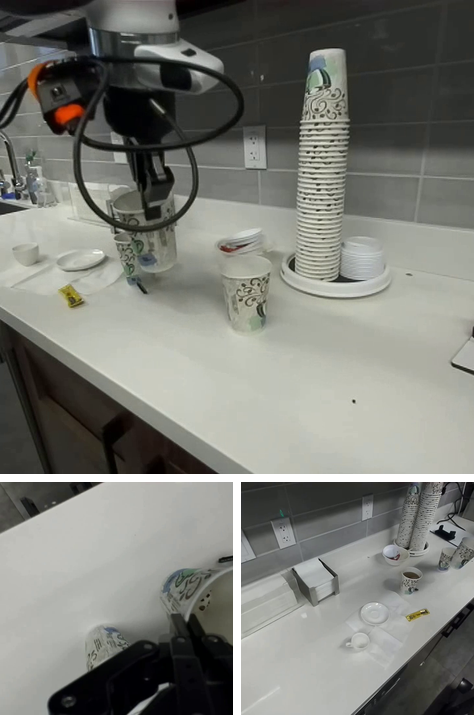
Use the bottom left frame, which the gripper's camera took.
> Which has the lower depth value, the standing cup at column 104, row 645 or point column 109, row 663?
point column 109, row 663
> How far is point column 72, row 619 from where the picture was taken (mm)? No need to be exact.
380 mm
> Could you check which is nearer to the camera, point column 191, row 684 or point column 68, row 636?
point column 191, row 684
